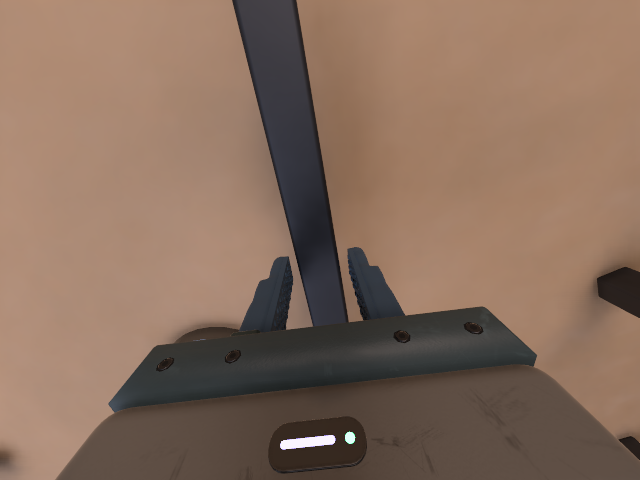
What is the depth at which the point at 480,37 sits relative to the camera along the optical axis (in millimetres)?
161

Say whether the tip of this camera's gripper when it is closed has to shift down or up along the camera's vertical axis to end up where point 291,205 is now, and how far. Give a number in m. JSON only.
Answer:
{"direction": "up", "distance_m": 0.038}

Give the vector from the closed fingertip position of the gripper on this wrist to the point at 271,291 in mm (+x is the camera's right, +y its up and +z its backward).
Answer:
(-25, -10, 44)

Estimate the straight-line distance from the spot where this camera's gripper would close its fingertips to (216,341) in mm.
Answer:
97

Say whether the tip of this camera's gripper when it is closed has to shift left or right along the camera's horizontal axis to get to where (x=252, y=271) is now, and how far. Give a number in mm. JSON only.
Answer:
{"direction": "left", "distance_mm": 69}

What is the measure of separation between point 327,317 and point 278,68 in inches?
6.05

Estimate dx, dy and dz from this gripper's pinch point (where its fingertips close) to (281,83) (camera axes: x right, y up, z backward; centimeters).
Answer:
(-1.8, 9.3, 5.4)

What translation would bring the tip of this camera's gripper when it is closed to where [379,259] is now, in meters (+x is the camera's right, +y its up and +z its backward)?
(0.061, -0.002, -0.065)

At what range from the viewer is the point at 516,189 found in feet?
0.670

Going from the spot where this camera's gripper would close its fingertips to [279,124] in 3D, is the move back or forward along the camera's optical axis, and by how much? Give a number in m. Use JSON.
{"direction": "back", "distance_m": 0.047}

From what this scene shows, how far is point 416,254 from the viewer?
22.7 cm

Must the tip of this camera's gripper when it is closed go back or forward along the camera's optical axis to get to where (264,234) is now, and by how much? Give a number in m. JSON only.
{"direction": "forward", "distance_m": 0.052}

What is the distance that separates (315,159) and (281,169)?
0.064ft

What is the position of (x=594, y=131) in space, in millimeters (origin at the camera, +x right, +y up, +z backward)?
(228, 90, -187)

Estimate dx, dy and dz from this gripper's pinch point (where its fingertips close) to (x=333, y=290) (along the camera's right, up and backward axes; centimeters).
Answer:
(1.0, -1.8, 0.5)

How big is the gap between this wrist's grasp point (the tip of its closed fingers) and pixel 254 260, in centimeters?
9.0

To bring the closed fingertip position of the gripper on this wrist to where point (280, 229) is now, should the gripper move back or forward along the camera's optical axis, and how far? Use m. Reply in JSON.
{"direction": "forward", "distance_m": 0.050}

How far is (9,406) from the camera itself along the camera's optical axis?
0.980 feet

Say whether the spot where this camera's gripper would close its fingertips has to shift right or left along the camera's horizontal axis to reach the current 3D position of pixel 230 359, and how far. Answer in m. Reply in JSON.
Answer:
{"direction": "left", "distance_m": 0.026}
